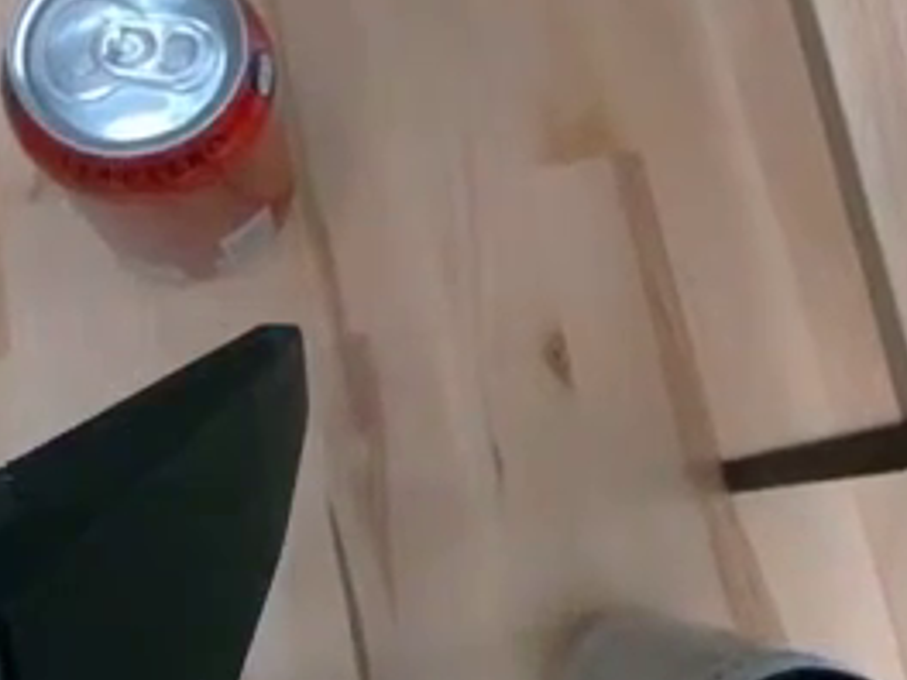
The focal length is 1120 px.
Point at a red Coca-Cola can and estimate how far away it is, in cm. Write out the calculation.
Location: (139, 46)
Opposite edges: (68, 188), (255, 16)
Size in pixels = sqrt((255 - 68)^2 + (188 - 16)^2) = 254 px
Actual size: about 5.9 cm
Depth = focal length * actual size / size in pixels = 1120 * 5.9 / 254 = 26.0 cm
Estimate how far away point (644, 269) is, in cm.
39.8
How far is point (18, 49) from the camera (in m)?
0.255
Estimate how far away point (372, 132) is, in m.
0.394
